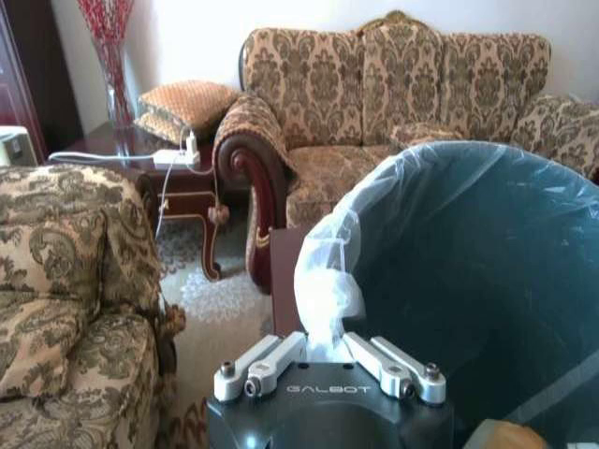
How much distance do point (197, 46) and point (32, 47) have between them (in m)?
0.891

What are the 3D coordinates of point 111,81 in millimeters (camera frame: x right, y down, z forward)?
(-1178, -661, 1849)

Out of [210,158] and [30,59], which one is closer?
[210,158]

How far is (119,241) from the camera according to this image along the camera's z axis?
2.775ft

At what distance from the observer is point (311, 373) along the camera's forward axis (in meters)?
0.143

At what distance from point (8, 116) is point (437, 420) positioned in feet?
7.674

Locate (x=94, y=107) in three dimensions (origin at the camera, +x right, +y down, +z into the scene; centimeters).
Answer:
(-144.9, -61.3, 208.0)

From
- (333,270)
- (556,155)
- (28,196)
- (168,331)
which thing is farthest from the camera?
(556,155)

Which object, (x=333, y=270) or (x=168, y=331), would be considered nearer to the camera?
(x=333, y=270)

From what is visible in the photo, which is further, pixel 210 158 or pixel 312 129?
pixel 312 129

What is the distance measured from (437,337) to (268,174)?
48.17 inches

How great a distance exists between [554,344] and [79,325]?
920 mm

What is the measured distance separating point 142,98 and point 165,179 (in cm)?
53.3

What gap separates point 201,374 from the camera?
4.155ft

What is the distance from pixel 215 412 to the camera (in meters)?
0.125

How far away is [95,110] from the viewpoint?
2.087 metres

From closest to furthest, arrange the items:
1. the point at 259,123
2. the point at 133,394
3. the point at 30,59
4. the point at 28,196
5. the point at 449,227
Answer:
the point at 449,227 < the point at 133,394 < the point at 28,196 < the point at 259,123 < the point at 30,59

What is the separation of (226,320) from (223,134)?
674 millimetres

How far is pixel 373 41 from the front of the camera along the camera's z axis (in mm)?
1944

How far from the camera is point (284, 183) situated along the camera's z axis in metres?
1.492

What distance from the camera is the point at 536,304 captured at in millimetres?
245

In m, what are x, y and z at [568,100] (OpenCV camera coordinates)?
(1.697, -0.600, 1.938)

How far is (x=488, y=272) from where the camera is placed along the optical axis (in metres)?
0.255
